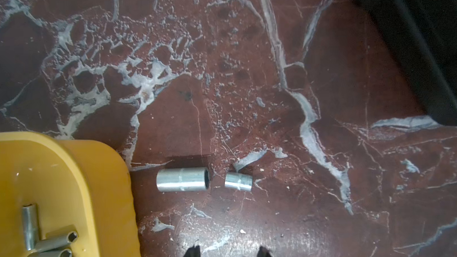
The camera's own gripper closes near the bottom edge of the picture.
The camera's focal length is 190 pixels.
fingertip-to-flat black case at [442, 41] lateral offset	right: 4.9 in
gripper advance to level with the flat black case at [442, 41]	2.5 in
